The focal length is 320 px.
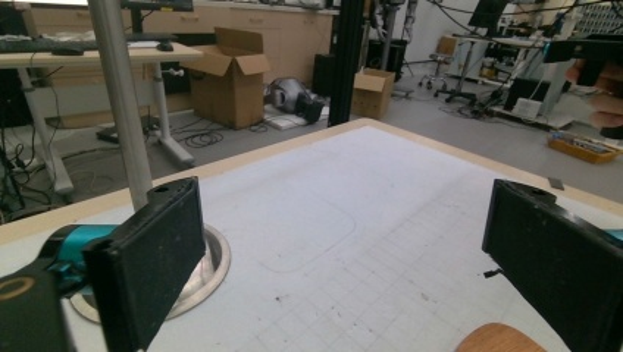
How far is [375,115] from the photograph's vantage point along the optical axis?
2869 millimetres

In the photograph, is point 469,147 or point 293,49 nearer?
point 469,147

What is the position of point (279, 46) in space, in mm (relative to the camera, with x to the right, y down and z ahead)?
(-309, -1261, 3086)

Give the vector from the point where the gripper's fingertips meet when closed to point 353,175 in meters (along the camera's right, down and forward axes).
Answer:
(0.060, -0.009, 0.420)

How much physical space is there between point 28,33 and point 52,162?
0.59 meters

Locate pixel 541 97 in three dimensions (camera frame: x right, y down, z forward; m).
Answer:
(2.223, -0.761, 3.063)

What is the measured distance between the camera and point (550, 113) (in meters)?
3.25

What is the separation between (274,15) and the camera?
9.589ft

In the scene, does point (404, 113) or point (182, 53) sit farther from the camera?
point (404, 113)

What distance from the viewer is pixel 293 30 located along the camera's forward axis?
10.294ft

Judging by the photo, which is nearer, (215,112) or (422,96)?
(215,112)

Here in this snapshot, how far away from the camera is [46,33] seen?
163.7 cm

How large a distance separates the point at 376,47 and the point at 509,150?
186.8 cm

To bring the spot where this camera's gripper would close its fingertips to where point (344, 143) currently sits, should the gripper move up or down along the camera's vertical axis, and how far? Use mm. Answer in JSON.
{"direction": "up", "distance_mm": 75}

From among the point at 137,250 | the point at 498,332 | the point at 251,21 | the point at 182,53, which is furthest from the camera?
the point at 251,21

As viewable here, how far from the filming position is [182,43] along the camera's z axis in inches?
94.35

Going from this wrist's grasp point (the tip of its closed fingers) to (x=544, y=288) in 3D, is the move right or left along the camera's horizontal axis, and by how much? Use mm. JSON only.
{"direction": "right", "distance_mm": 43}

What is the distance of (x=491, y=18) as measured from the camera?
3.39 metres

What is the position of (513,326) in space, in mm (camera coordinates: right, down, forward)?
(189, 141, 296)

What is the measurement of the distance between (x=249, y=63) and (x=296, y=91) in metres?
0.55

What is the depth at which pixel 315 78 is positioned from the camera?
336.3 cm

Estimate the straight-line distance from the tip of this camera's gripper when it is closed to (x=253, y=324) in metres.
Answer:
0.21

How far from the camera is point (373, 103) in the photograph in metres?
2.81

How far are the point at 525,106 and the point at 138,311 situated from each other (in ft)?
12.42

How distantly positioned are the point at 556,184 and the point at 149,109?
2.39 metres

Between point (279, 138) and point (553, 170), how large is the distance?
6.308ft

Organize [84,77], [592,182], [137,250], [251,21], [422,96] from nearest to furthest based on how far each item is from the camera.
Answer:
[137,250] < [84,77] < [592,182] < [251,21] < [422,96]
